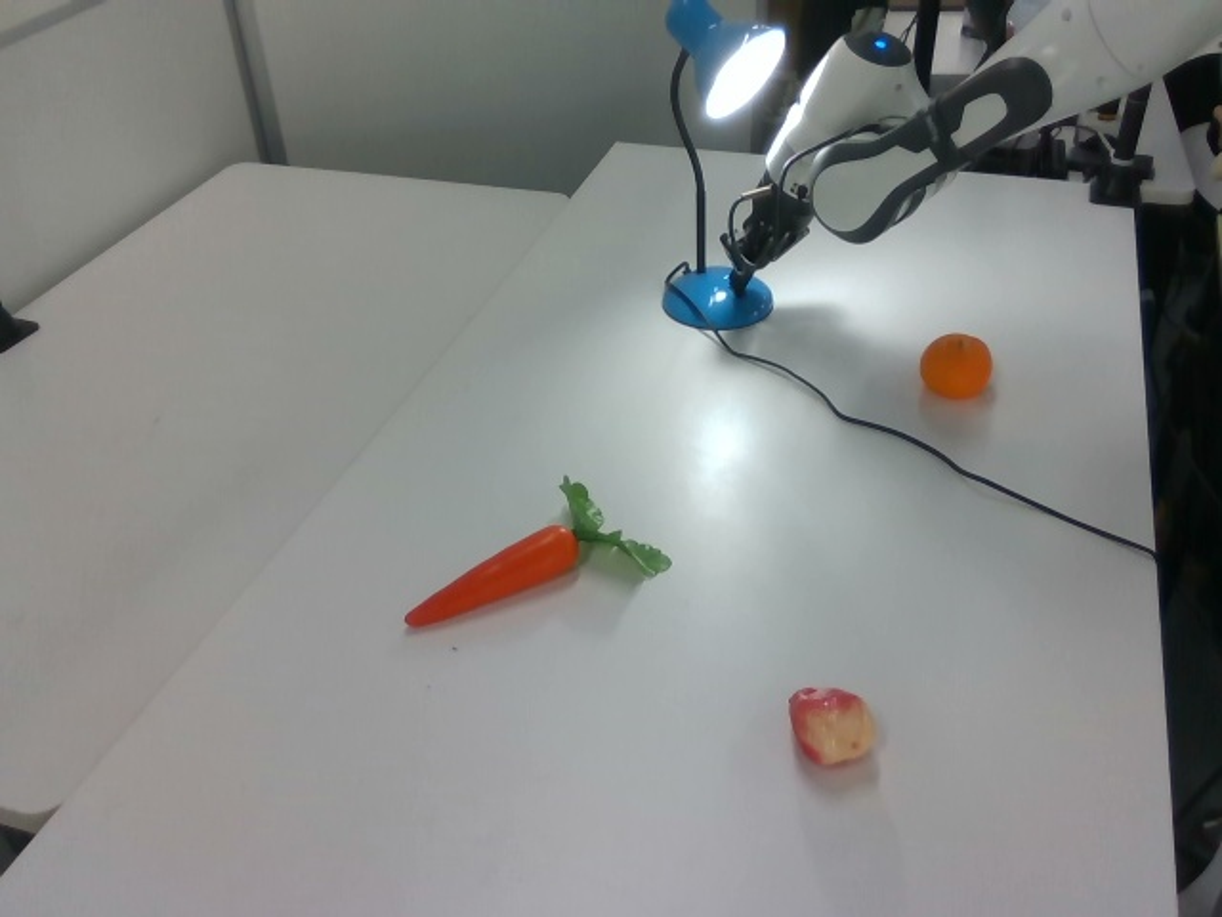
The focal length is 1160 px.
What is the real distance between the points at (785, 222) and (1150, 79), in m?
0.417
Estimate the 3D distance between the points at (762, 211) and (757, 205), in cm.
1.1
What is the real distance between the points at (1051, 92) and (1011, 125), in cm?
4.0
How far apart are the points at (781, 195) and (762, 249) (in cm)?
9.1
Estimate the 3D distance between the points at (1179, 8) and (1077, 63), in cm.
8.5
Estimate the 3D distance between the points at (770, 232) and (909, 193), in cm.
27.6
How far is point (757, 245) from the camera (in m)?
1.358
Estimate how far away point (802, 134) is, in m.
1.217
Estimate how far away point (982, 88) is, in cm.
100.7
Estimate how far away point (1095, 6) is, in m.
0.955
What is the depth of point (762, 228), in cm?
132.9
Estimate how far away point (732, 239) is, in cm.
133.8
